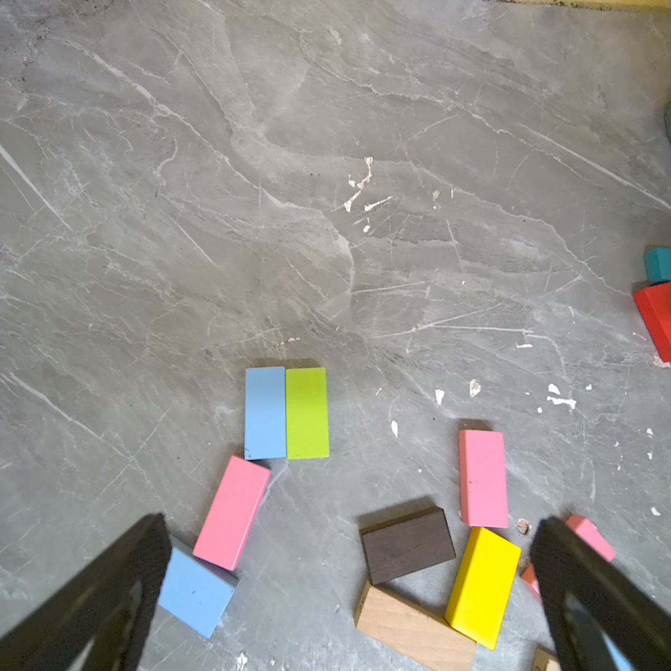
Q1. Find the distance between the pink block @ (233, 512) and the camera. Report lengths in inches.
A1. 9.8 inches

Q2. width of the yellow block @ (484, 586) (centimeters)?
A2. 3.6 centimeters

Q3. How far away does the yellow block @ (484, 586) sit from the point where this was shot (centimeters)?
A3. 24.8 centimeters

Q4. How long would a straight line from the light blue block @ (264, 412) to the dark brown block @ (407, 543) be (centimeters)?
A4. 12.8 centimeters

